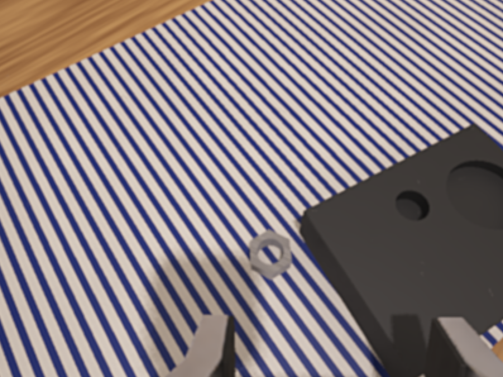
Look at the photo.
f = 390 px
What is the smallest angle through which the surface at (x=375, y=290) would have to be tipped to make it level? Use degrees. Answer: 0
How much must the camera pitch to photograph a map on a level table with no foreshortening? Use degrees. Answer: 28
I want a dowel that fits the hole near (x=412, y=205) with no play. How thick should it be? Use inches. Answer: 0.6
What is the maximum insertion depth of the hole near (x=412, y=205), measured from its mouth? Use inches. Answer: 0.4
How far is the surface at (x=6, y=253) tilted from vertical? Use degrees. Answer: 90
